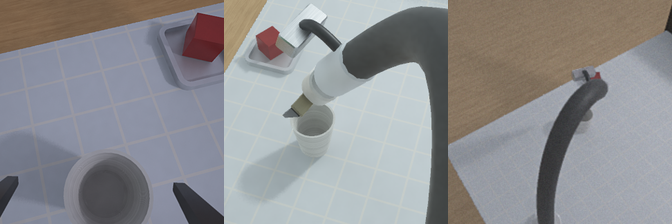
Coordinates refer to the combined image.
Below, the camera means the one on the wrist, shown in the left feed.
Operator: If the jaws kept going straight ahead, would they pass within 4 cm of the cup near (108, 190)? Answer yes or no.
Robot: no
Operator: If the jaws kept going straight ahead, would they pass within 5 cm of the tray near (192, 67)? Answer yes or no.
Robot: no
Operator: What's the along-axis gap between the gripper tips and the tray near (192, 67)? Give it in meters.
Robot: 0.209 m
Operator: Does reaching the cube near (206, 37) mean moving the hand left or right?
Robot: right
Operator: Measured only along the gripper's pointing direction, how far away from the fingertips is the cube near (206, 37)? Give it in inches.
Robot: 7.3 in
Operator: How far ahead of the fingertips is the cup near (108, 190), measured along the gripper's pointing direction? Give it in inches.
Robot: 4.7 in
